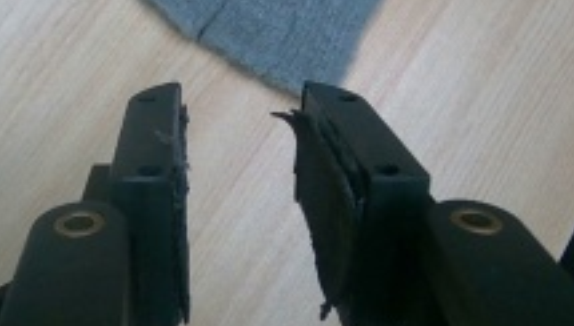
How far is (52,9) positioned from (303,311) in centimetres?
12.2

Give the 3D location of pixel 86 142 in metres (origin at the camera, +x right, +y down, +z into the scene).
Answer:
(-0.060, -0.006, 0.168)

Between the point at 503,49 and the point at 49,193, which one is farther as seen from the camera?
the point at 503,49

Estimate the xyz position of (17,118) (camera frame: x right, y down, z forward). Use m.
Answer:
(-0.080, -0.013, 0.162)

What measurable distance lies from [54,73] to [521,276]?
142mm

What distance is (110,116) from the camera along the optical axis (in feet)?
0.56

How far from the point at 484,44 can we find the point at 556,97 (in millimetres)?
33

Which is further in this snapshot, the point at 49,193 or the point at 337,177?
the point at 49,193

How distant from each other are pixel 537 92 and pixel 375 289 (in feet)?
0.52

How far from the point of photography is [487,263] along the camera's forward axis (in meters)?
0.07

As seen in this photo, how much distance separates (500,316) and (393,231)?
2.2cm

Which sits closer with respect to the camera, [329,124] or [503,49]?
[329,124]

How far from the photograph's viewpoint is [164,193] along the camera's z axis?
0.08 m

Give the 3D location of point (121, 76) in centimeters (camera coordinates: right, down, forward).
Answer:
(-5.1, -2.7, 17.3)

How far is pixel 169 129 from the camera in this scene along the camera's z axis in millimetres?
95

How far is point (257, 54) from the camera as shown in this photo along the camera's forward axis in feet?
0.61

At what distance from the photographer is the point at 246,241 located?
180 millimetres

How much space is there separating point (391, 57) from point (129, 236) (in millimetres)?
144

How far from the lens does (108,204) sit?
79mm

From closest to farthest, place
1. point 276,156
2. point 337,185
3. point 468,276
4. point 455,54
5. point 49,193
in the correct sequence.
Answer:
point 468,276, point 337,185, point 49,193, point 276,156, point 455,54

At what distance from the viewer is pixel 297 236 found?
0.19m

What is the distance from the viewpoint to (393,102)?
201 mm

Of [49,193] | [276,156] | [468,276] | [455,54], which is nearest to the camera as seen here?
[468,276]
